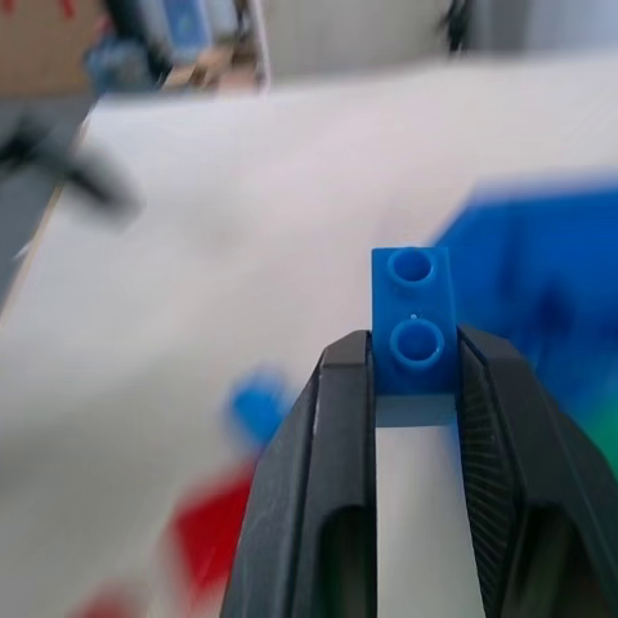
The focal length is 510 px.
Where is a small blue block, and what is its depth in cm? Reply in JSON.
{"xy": [412, 292], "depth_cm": 10.2}
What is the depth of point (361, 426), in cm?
6.6
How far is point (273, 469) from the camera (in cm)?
6.3
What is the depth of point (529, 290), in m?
0.257
